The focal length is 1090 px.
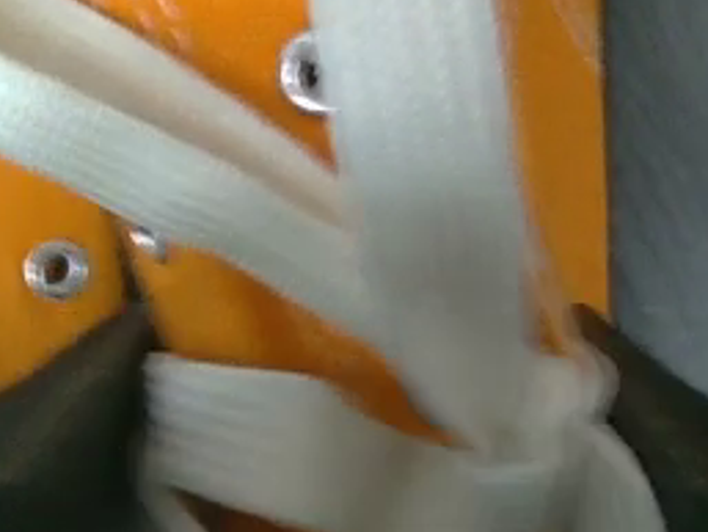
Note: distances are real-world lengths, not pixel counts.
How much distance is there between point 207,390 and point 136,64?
3.5 cm

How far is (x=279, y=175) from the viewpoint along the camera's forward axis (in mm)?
103

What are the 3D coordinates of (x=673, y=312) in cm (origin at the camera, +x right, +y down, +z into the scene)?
(5.3, 0.8, 18.0)

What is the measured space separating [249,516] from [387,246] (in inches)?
1.56

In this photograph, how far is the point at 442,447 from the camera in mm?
110

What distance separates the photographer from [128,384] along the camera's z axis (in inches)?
4.72

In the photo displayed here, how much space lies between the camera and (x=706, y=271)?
0.582 feet

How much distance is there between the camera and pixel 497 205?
3.86 inches

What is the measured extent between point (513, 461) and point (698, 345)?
0.09m

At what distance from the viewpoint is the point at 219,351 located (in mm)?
118

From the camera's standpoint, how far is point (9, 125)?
102 mm

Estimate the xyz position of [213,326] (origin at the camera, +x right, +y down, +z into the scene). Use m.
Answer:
(-0.015, 0.006, 0.117)

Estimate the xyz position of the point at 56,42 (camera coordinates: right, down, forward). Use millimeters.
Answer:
(-29, -22, 104)

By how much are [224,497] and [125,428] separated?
0.047 feet

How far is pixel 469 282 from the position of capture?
10.1 centimetres

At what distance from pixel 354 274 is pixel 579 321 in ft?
0.12

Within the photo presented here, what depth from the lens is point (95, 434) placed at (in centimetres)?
11.0

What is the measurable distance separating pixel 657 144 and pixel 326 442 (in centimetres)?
9.0
